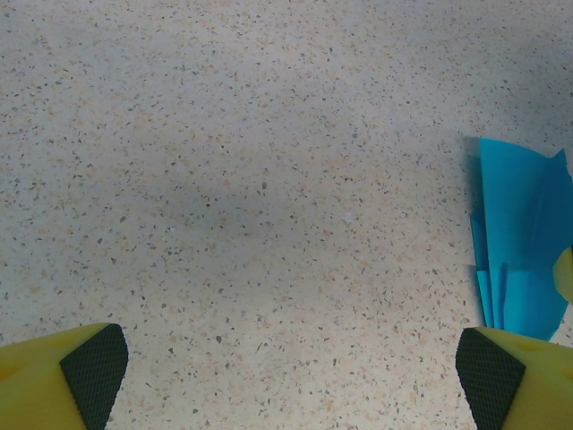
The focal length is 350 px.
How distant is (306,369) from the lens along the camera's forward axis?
213 mm

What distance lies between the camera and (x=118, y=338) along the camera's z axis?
0.089 meters

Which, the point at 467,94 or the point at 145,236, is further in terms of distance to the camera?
the point at 467,94

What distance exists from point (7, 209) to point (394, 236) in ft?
0.833

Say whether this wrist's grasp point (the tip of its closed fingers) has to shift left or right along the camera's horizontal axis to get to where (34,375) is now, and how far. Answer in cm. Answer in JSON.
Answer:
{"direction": "left", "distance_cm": 4.7}

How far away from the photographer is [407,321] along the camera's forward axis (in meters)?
0.234

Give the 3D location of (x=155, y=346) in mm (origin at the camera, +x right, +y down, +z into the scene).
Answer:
(-77, 77, 202)

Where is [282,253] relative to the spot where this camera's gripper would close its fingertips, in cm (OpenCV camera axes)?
(-0.4, -0.8, 14.1)

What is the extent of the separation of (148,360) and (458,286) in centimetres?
21.2

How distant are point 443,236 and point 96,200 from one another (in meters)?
0.244

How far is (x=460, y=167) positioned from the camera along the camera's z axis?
0.283 metres

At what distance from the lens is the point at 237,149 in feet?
0.829

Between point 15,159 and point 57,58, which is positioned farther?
point 57,58

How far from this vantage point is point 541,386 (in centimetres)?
6.3

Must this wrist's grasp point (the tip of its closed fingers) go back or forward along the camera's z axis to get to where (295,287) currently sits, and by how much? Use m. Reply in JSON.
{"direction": "forward", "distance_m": 0.135}

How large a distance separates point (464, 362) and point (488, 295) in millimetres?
189

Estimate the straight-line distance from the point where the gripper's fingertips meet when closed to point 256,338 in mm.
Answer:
129

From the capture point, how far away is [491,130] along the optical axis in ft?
0.991

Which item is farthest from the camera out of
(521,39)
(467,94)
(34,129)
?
(521,39)

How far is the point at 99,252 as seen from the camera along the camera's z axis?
0.214 m

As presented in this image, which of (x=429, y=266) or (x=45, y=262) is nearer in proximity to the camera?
(x=45, y=262)

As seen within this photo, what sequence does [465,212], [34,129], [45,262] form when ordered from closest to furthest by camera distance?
[45,262] → [34,129] → [465,212]

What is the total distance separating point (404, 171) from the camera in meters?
0.272

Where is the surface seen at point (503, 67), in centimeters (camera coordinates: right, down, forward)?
(20.8, -14.0, 33.0)

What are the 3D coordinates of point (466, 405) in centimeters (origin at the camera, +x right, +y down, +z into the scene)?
(11.7, 12.3, 22.3)

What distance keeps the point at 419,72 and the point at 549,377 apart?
0.984 feet

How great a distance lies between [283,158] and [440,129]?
0.140 m
